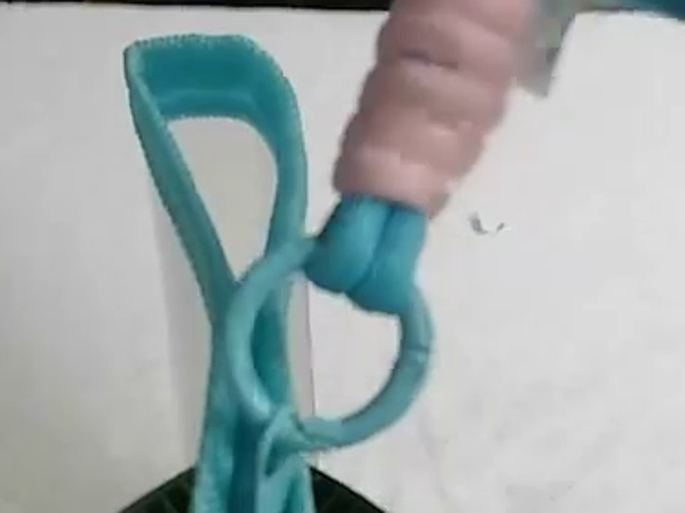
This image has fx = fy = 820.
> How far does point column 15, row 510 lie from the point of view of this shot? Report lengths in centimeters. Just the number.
30.9
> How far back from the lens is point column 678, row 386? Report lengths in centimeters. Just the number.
38.6
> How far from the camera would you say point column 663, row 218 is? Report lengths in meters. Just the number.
0.442
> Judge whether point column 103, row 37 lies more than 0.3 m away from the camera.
Yes.
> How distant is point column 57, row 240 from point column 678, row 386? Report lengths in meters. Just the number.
0.296
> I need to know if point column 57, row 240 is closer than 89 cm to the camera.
Yes.
